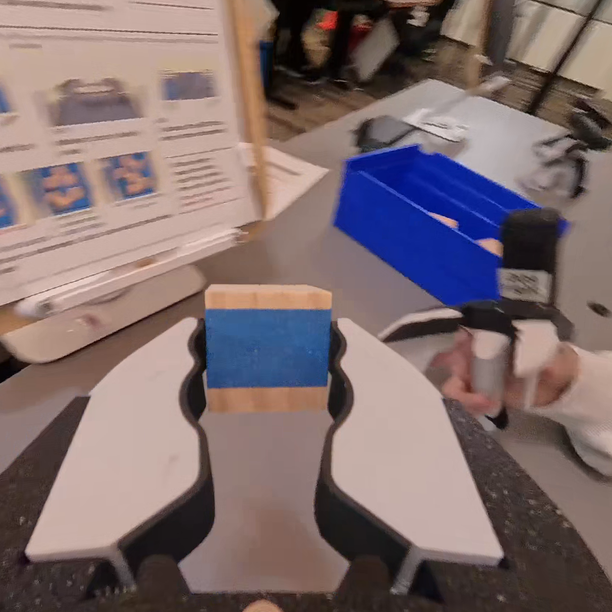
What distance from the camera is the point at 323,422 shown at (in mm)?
391

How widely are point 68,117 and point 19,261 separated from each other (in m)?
0.11

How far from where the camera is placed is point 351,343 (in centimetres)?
11.2

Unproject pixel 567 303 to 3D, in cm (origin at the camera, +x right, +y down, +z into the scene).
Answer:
(40.8, 0.6, 68.5)

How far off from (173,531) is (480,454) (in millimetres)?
60

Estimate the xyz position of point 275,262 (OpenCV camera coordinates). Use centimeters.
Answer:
(-5.0, -5.5, 57.2)

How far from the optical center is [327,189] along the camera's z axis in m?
0.78

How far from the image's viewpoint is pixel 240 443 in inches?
13.71

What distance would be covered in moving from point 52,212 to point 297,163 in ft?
1.99

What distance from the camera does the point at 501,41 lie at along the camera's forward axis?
118.5 centimetres

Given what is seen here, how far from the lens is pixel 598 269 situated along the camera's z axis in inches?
32.11

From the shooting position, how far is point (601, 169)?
139.0 cm

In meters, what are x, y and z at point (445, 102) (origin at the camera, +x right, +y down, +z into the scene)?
(0.470, -0.692, 1.574)

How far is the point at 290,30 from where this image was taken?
3640 mm

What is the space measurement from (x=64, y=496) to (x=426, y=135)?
1343mm

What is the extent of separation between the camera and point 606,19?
5.66 m
